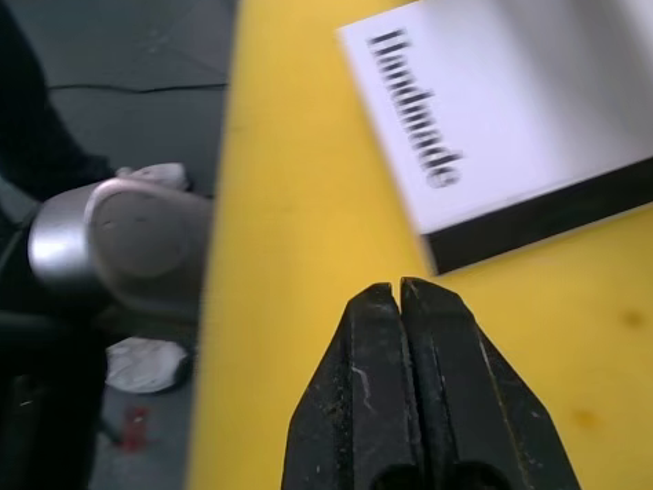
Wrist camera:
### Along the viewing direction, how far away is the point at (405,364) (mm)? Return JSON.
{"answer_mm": 72}

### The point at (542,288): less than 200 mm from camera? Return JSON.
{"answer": true}

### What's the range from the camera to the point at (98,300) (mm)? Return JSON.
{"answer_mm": 305}

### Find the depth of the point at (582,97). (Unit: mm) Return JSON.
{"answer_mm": 146}

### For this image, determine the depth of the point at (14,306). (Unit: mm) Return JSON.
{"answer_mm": 293}

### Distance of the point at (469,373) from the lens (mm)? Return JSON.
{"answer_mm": 68}

